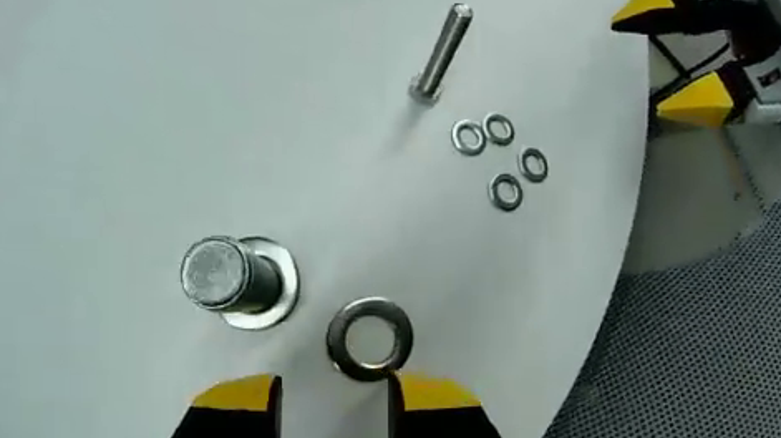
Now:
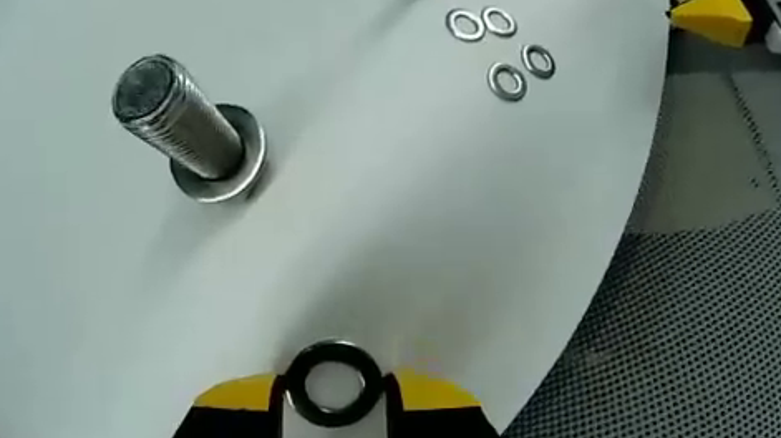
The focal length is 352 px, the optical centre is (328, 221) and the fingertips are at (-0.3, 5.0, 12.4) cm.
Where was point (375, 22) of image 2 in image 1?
[386, 135]
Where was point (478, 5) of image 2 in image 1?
[480, 115]
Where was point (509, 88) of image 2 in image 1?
[508, 198]
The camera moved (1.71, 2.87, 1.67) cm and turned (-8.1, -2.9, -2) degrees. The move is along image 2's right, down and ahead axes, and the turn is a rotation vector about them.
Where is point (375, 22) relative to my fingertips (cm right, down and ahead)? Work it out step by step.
Same point in image 1: (386, 135)
Lens distortion: too large to triangulate
Estimated depth ~ 13.7 cm
Right of the camera ~ 2.1 cm
Down from the camera ~ -8.8 cm
Offset = (right, down, depth) - fingertips = (2.1, -8.8, 13.7) - (-0.3, 5.0, 12.4) = (2.4, -13.8, 1.3) cm
Between the fingers? no
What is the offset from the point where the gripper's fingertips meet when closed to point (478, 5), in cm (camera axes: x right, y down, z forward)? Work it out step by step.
Same point in image 1: (480, 115)
Lens distortion: too large to triangulate
Estimated depth ~ 13.8 cm
Right of the camera ~ 7.4 cm
Down from the camera ~ -10.6 cm
Offset = (right, down, depth) - fingertips = (7.4, -10.6, 13.8) - (-0.3, 5.0, 12.4) = (7.7, -15.6, 1.4) cm
Between the fingers? no
